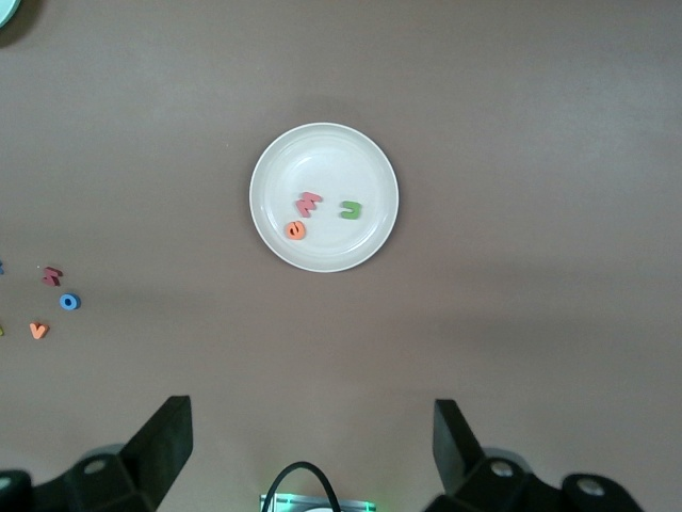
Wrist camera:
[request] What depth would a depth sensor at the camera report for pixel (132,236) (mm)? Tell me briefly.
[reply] Along the camera's viewing axis, pixel (132,236) is 595 millimeters out.
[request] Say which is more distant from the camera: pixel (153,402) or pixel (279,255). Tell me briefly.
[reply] Between pixel (279,255) and pixel (153,402), the one that lies farther from the camera is pixel (153,402).
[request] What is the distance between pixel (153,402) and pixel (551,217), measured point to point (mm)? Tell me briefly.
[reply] The estimated distance from pixel (551,217) to pixel (153,402) is 666 millimeters.
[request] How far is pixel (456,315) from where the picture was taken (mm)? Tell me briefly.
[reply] Along the camera's viewing axis, pixel (456,315) is 607 millimeters out.
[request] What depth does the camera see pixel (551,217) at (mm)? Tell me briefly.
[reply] Pixel (551,217) has a depth from the camera of 571 millimeters.
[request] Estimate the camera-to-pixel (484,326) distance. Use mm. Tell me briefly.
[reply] The camera is separated from pixel (484,326) by 610 millimeters.
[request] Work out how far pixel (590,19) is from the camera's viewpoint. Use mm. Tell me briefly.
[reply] Looking through the camera, pixel (590,19) is about 513 millimeters away.
